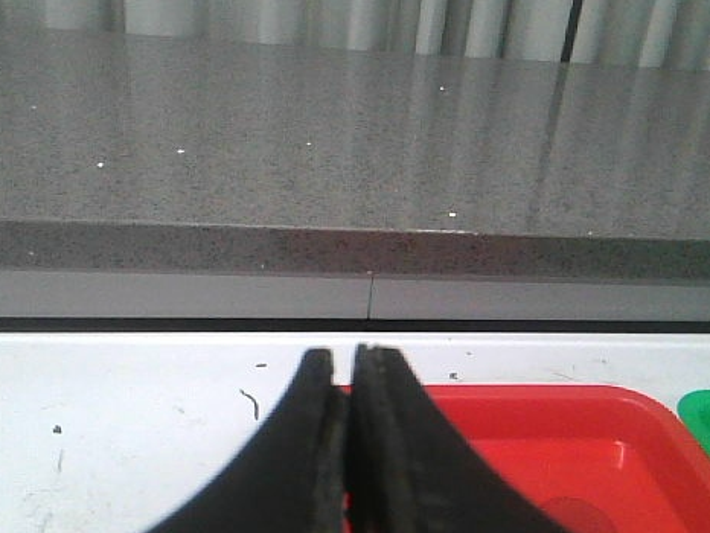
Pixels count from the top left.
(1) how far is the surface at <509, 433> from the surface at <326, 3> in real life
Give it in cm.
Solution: 83.7 cm.
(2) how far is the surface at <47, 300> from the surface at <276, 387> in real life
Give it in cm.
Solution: 19.3 cm.
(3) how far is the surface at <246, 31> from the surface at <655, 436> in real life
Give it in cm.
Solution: 88.6 cm.
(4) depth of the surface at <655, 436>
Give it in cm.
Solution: 50.1 cm.
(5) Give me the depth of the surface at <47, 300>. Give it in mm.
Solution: 584 mm.
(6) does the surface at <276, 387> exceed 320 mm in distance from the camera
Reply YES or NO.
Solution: YES.
